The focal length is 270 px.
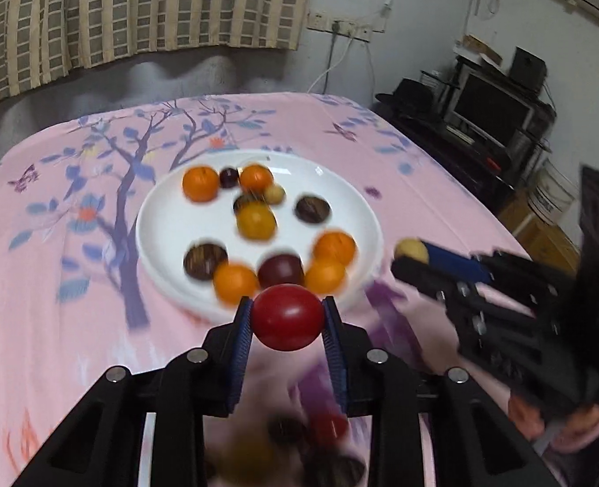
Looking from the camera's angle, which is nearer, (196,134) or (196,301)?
(196,301)

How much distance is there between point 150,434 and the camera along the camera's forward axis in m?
0.13

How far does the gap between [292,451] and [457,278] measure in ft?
0.53

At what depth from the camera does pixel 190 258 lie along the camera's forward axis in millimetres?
227

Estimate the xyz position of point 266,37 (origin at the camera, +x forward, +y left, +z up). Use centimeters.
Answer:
(72.7, 10.3, 70.0)

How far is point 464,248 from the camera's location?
342 mm

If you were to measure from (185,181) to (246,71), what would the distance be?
84.5 cm

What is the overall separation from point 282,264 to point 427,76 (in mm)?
1481

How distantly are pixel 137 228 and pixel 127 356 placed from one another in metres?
0.12

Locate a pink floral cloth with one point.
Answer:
(47, 279)

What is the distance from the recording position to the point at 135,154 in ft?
1.14

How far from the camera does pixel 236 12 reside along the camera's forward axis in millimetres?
589

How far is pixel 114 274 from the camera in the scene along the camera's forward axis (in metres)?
0.22

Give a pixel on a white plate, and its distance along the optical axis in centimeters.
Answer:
(157, 222), 25.6 centimeters

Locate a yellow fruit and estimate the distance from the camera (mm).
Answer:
(255, 222), 264 mm

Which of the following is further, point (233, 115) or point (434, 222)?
point (233, 115)

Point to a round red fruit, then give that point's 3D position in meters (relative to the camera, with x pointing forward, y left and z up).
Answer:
(287, 317), at (0.103, 0.004, -0.029)

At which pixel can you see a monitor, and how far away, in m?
(493, 111), 1.024 m

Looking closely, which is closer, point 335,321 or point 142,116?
point 335,321

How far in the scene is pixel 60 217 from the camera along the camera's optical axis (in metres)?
0.24

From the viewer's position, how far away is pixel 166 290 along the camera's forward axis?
0.19 m

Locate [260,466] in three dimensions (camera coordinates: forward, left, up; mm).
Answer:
(144, 25, -159)
